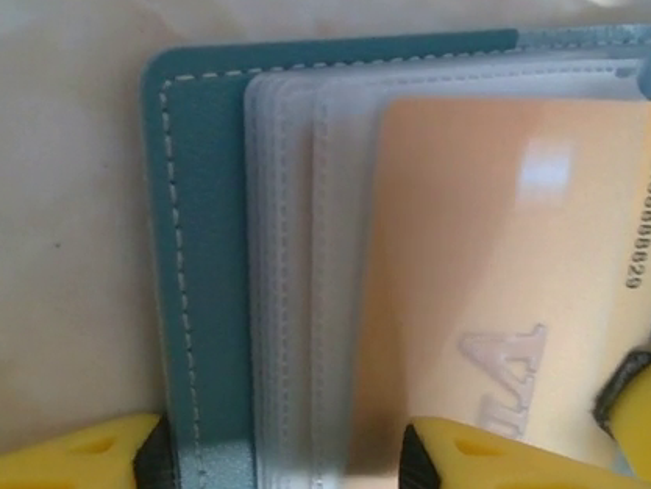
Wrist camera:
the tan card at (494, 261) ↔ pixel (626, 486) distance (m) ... 0.032
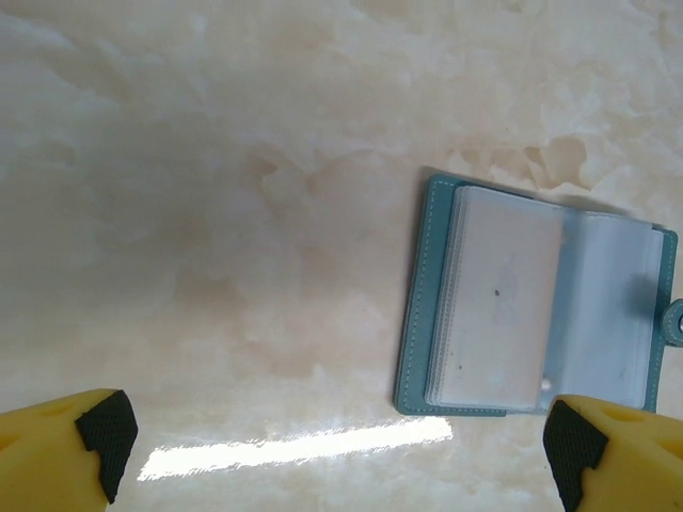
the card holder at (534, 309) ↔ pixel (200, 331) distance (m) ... 0.148
